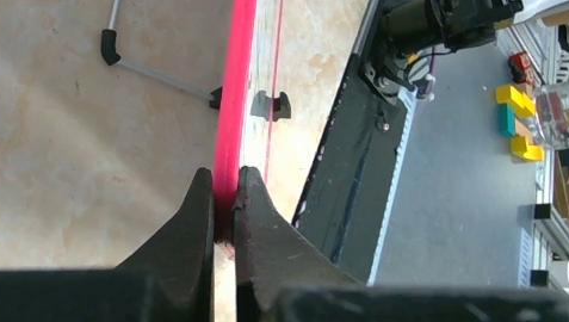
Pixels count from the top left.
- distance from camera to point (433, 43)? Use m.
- 0.617 metres, roughly.
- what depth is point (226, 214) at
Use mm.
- Close to 107 millimetres.
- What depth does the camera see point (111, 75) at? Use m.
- The depth is 0.358 metres.
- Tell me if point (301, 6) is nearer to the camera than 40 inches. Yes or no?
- yes
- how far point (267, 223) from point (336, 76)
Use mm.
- Around 483 millimetres, point to point.
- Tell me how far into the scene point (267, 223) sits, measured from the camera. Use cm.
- Close to 10.1 centimetres.
